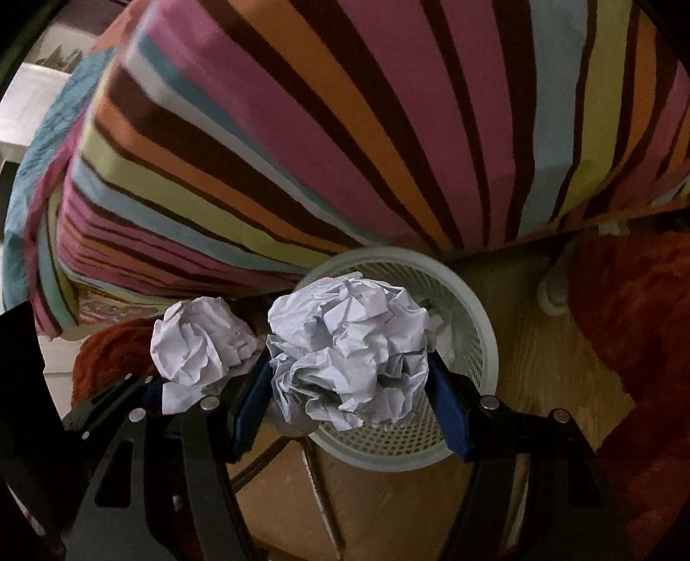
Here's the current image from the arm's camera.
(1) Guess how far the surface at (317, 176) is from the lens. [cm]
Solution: 14.0
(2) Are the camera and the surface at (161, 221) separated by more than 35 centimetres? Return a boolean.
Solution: false
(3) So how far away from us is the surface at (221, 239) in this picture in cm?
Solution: 20.0
